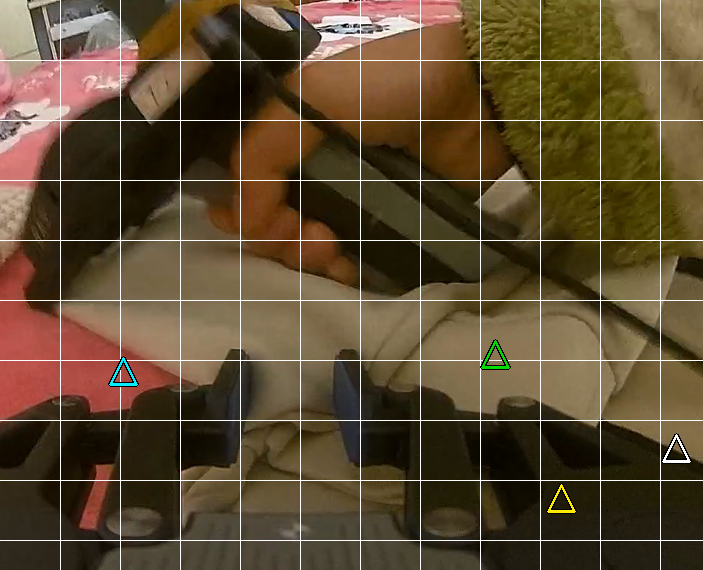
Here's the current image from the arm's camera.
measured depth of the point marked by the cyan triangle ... 19.0 cm
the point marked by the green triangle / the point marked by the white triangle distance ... 6.6 cm
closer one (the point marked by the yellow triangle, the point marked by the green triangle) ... the point marked by the yellow triangle
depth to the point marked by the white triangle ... 13.2 cm
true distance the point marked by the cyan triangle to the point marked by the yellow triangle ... 17.0 cm
